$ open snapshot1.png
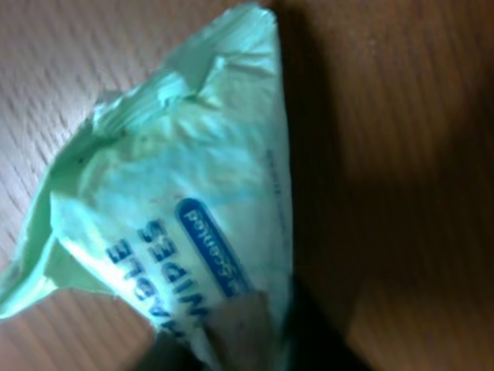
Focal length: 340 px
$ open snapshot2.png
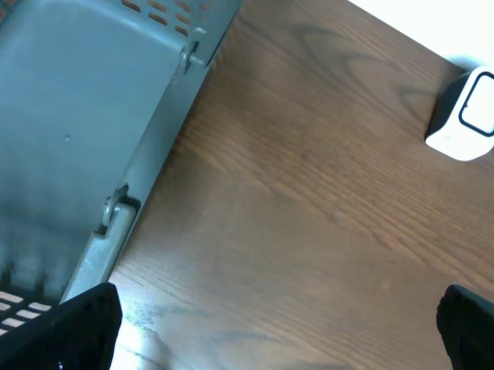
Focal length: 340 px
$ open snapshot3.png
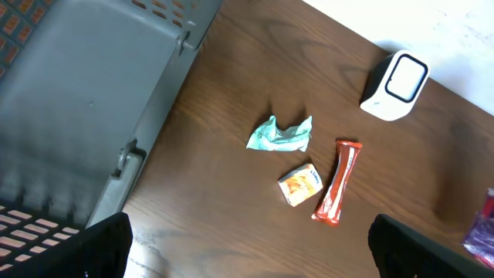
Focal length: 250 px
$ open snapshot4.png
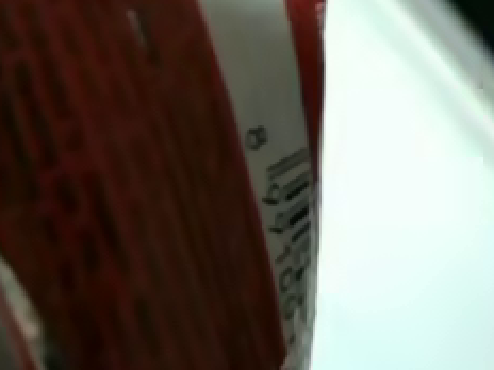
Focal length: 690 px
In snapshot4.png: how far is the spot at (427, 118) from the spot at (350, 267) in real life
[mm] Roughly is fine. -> 151
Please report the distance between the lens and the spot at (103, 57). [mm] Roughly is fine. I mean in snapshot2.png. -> 481
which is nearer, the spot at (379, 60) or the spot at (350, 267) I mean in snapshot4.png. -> spot at (379, 60)
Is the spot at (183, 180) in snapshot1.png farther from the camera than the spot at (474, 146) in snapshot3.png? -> No.
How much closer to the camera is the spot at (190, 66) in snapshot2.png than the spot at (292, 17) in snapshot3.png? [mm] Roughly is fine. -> 238
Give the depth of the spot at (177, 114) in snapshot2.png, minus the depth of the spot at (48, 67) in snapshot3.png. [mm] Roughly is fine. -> -88
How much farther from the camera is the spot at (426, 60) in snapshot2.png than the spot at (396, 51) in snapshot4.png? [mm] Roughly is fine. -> 100
